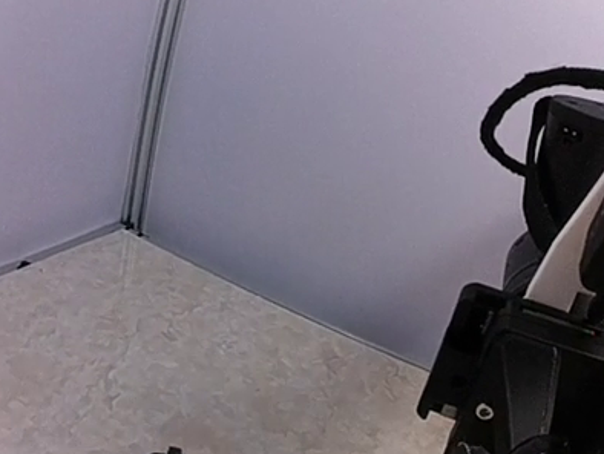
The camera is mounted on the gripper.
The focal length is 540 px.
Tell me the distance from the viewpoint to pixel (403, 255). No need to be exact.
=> 76 cm or so.
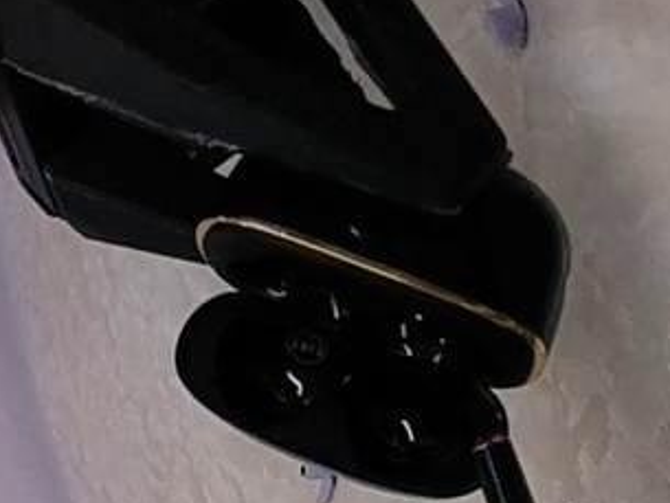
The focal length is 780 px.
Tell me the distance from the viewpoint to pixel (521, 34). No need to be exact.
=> 27 cm or so.
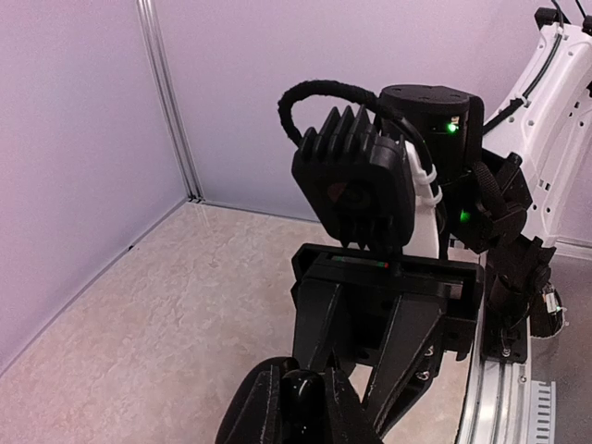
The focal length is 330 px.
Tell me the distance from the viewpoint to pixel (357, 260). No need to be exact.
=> 16 cm or so.
